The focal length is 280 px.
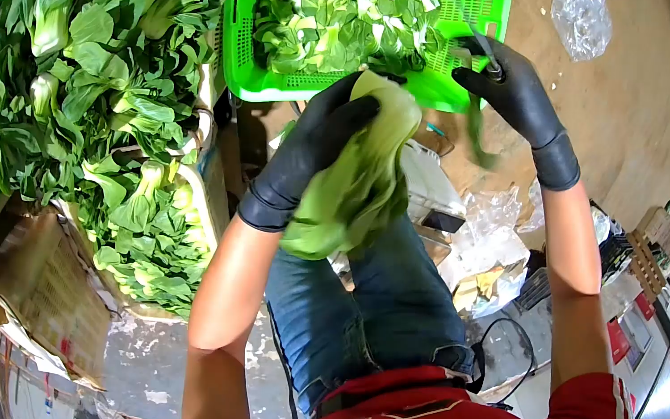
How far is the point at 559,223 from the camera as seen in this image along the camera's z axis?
0.718 ft

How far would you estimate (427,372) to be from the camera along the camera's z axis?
31.5 centimetres

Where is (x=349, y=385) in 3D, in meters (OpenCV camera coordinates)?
(0.018, 0.241, 0.321)

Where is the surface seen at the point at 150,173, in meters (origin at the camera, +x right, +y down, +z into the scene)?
(-0.354, -0.071, 0.436)

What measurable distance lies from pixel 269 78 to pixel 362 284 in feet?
1.861

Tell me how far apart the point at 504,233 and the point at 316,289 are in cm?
138.1

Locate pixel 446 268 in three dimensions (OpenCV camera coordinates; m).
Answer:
(0.659, 0.347, 1.511)

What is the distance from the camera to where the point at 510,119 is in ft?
0.690

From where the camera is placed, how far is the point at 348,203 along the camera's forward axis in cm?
22.0

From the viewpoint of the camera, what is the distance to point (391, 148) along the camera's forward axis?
0.194 metres

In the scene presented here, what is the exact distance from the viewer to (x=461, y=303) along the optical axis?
150.3cm

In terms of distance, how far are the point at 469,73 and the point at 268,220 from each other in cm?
22.2

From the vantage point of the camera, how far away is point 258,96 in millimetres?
548

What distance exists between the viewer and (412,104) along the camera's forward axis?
0.602ft

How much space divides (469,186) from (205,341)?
135.5cm

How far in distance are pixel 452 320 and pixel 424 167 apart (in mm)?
647

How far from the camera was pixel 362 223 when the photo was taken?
23.8cm

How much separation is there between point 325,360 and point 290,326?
0.126m
